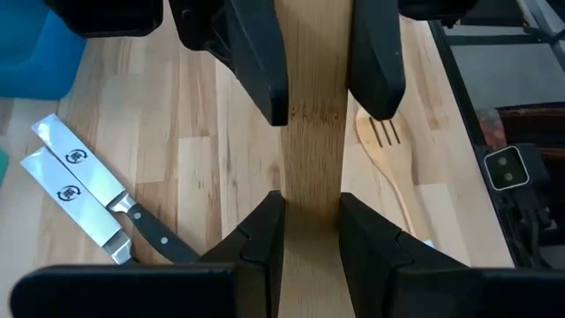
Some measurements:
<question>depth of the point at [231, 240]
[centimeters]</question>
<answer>7</answer>
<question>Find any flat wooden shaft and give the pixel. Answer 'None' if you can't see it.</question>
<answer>[311, 190]</answer>
